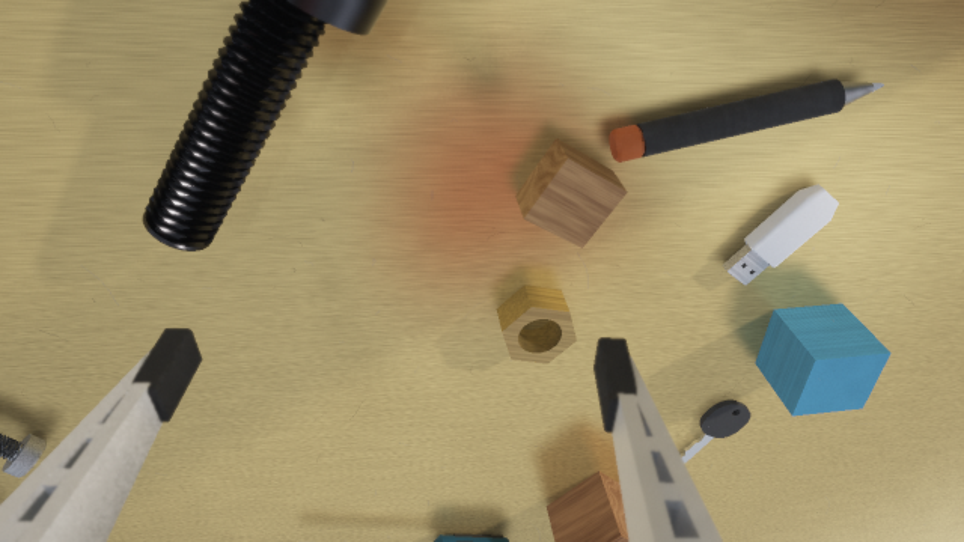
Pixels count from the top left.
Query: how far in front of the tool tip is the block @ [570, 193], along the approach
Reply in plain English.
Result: About 2.8 inches along the axis.
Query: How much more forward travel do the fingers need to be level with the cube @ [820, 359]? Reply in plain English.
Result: The cube @ [820, 359]: 2.8 inches.
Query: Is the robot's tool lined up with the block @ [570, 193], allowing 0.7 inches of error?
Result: No.
